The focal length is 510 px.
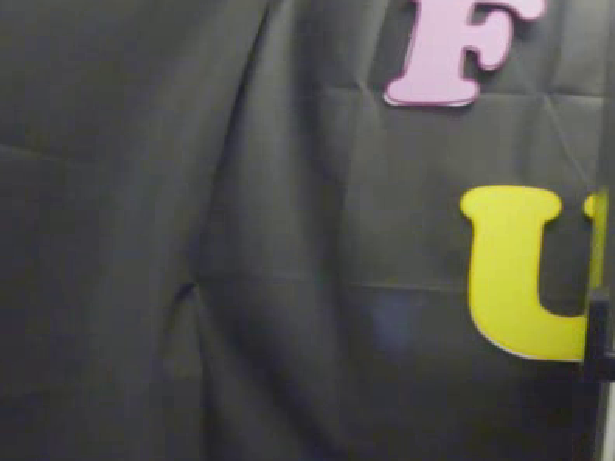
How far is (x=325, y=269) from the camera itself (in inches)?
26.58

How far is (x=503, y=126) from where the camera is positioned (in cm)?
58.6

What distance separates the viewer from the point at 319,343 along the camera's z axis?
0.668m

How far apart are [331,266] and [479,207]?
0.218 metres

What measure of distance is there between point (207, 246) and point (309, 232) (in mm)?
178

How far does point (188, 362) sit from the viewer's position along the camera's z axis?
0.753m

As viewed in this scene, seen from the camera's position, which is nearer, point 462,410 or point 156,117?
point 462,410

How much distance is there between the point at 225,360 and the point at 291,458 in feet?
0.612

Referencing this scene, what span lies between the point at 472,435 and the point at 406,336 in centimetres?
17.3

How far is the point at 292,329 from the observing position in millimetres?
687

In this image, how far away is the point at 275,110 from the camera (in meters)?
0.727

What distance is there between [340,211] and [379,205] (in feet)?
0.181

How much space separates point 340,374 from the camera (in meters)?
0.652

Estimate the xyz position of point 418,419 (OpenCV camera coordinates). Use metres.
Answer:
(0.128, 0.283, 0.607)

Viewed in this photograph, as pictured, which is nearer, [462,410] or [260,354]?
[462,410]

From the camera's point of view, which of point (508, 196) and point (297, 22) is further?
point (297, 22)

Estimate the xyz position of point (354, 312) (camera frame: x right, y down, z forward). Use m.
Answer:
(0.060, 0.121, 0.650)

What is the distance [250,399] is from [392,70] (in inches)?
22.60

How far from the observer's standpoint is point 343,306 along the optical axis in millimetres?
658

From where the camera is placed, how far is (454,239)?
1.975 ft

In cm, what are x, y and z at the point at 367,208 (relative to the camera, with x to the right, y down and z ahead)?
(7.9, -3.2, 65.7)
